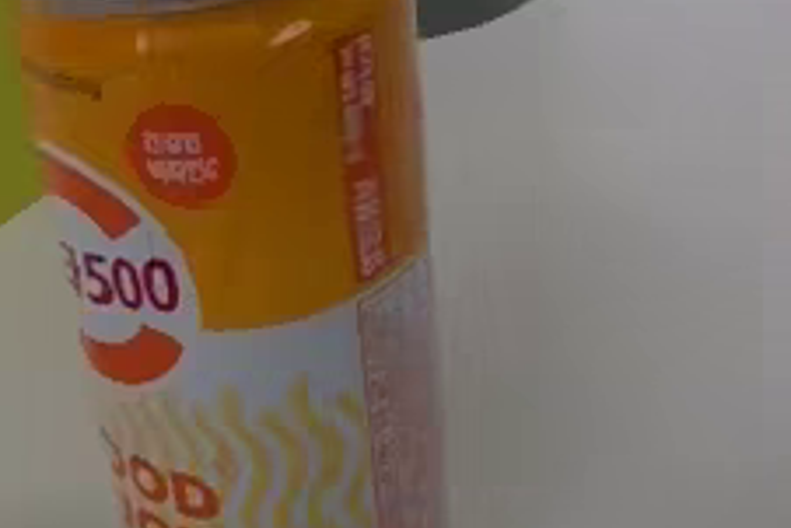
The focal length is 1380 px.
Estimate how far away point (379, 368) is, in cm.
18.6
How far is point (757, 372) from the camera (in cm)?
29.5
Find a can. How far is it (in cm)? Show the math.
Location: (236, 319)
Opposite edges: (80, 334), (428, 300)
Size in pixels = √((428 − 80)² + (334 − 300)²) = 350 px
Physical size ≈ 4.8 cm
Distance from the camera = focal length × physical size / size in pixels = 1380 × 4.8 / 350 = 18.9 cm
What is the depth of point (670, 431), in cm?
28.2
